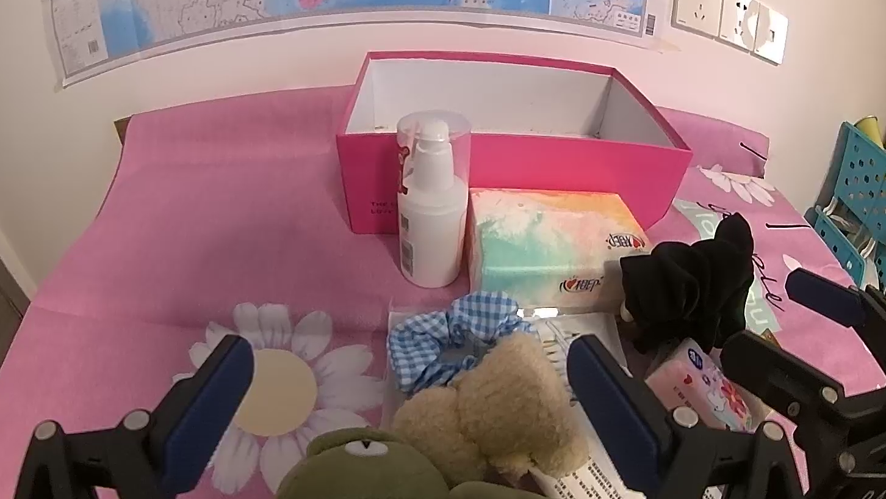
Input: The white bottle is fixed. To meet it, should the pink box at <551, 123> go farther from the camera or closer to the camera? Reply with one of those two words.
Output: closer
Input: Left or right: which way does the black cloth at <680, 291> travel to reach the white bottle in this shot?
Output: left
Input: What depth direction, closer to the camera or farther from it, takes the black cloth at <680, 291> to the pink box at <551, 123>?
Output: farther
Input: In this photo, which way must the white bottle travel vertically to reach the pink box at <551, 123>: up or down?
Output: up
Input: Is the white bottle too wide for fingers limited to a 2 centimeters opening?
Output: yes
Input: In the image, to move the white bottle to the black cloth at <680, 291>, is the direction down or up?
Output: down
